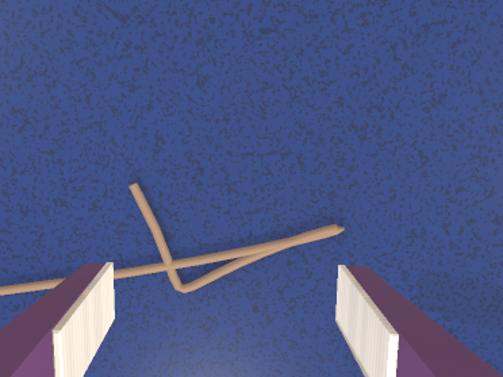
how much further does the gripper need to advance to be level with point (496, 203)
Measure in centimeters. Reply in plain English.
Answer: Moving straight along its axis, the tool tip reaches the level of point (496, 203) after 8.8 centimeters.
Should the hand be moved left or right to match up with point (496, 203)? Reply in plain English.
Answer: Compared with the jaws, point (496, 203) is off to the right.
